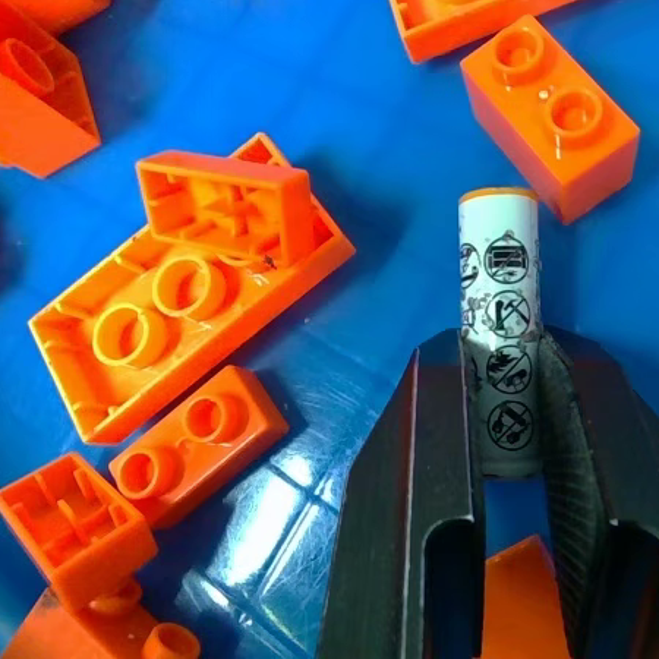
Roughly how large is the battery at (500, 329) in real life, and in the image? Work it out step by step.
Physical size: about 4.6 cm
Endpoints: (496, 189), (506, 478)
Apparent size = sqrt((506 - 496)^2 + (478 - 189)^2) = 289 px
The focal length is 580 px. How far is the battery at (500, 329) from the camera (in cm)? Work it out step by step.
Distance from the camera = focal length * physical size / apparent size = 580 * 4.6 / 289 = 9.2 cm
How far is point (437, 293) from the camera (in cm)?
11.2
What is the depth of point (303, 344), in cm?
11.6
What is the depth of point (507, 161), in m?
0.115
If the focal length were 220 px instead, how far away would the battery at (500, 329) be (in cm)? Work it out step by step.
Distance from the camera = focal length * physical size / apparent size = 220 * 4.6 / 289 = 3.5 cm
